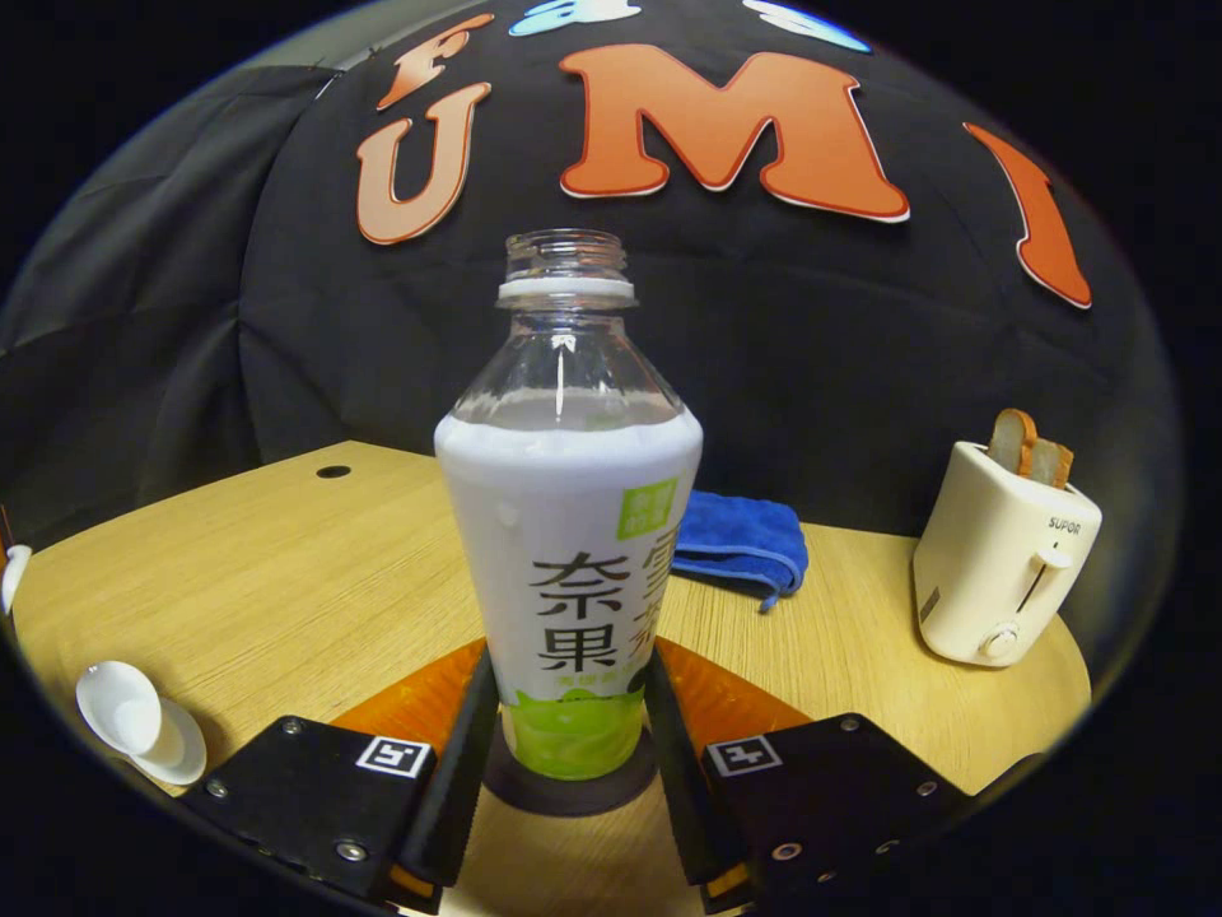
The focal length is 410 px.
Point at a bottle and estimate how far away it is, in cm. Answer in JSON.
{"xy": [567, 437], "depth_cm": 6.9}
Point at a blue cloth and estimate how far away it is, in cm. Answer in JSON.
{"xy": [742, 543], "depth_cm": 29.6}
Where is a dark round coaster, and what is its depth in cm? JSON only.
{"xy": [634, 774], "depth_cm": 12.1}
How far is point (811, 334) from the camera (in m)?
0.288
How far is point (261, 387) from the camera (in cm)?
65.5
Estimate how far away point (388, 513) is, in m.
0.407
